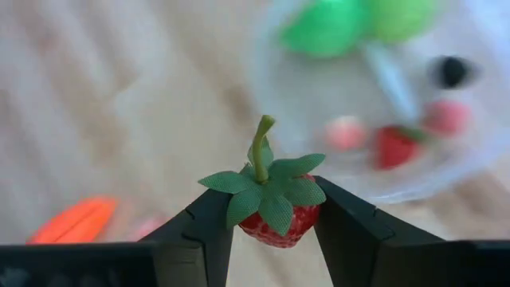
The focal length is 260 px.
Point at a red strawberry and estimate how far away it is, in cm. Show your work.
Position in the image: (397, 144)
Edges: (398, 126), (398, 166)
Size in the image = 166 − 126 = 40 px
Actual size ≈ 2.9 cm
Depth = focal length × actual size ÷ size in the image = 260 × 2.9 ÷ 40 = 18.9 cm
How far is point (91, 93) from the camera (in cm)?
25.8
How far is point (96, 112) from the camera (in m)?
0.25
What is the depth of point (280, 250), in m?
0.21
